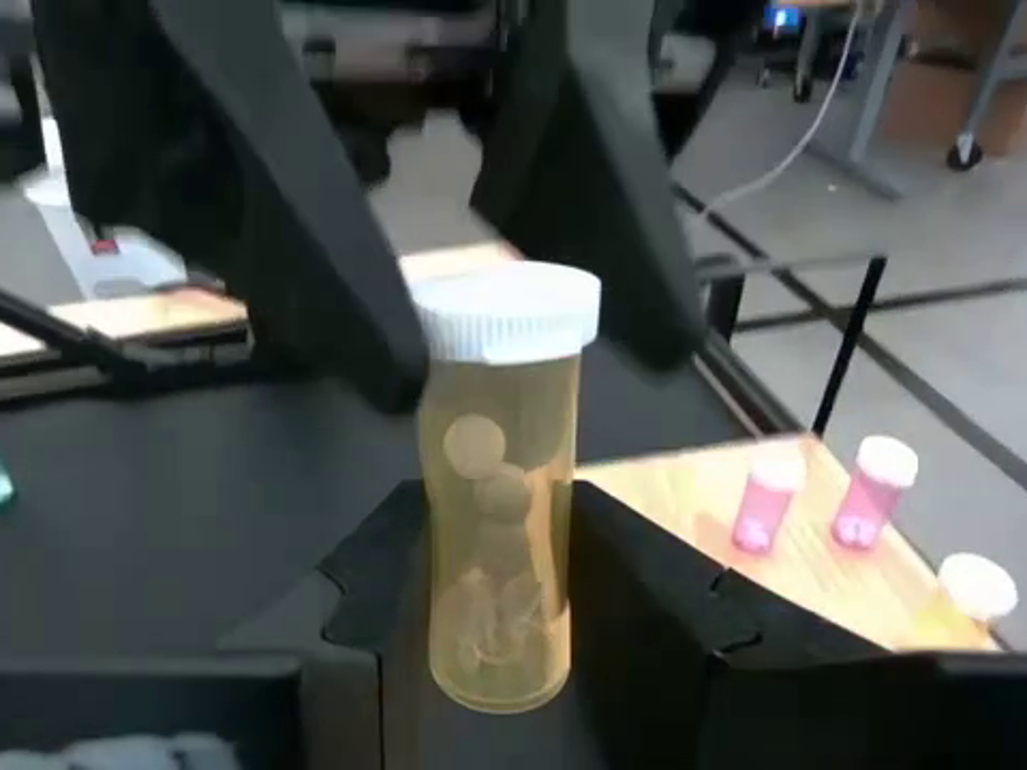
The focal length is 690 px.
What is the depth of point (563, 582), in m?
0.098
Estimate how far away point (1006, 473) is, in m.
1.611
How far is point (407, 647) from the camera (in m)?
0.072
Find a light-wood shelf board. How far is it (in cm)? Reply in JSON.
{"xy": [700, 493], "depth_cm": 43.0}
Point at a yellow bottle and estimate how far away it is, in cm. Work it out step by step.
Pixel: (497, 537)
Edge pixels: (424, 487), (572, 487)
Apparent span = 572 − 424 = 148 px
Real span ≈ 2.0 cm
Distance from the camera = focal length × real span ÷ apparent span = 690 × 2.0 ÷ 148 = 9.3 cm
